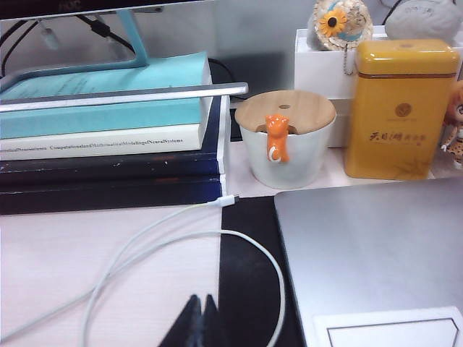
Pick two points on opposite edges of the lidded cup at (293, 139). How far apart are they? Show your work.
True size ≈ 8.6 cm
Opposite edges: (243, 139), (328, 139)
Size in pixels = 328 − 243 = 85 px
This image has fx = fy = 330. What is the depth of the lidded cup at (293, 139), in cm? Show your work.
Distance = focal length × true size / size in pixels = 330 × 8.6 / 85 = 33.4 cm
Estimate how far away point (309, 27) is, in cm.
37.8
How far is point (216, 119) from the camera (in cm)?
41.2
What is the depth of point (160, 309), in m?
0.249
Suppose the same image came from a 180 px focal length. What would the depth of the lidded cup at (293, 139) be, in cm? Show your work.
Distance = focal length × true size / size in pixels = 180 × 8.6 / 85 = 18.2 cm
